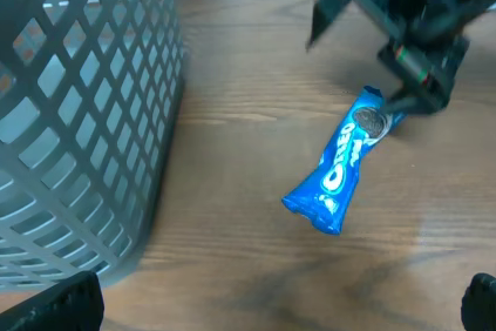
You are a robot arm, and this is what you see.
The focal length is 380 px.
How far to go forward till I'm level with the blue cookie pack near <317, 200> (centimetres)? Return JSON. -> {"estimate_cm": 23.4}
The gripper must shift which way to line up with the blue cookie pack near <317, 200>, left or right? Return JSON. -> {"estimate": "right"}
